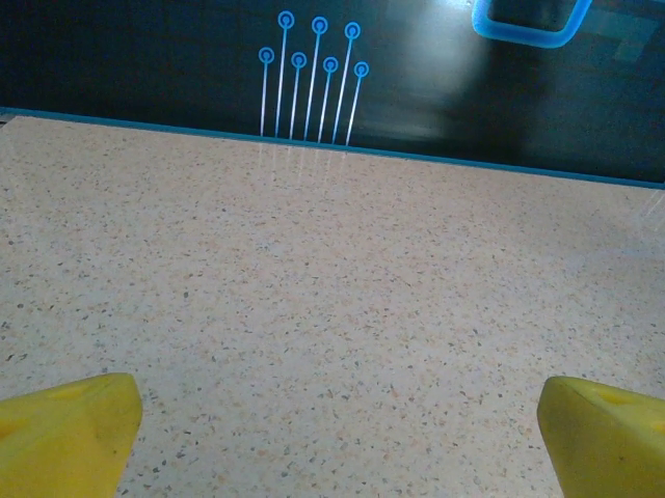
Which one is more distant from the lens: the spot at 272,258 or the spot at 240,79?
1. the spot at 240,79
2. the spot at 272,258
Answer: 1. the spot at 240,79
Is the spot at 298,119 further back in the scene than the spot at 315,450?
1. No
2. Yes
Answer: 2. Yes
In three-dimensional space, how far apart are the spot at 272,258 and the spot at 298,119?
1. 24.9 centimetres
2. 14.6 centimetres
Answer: 1. 24.9 centimetres
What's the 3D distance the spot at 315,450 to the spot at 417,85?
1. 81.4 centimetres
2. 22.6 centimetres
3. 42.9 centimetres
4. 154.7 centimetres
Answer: 3. 42.9 centimetres
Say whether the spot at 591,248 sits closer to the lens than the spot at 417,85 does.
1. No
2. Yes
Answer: 2. Yes
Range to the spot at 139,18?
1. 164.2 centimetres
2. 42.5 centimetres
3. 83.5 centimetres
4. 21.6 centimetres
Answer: 2. 42.5 centimetres
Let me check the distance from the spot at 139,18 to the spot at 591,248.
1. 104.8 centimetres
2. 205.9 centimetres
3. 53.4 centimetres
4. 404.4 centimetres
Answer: 3. 53.4 centimetres
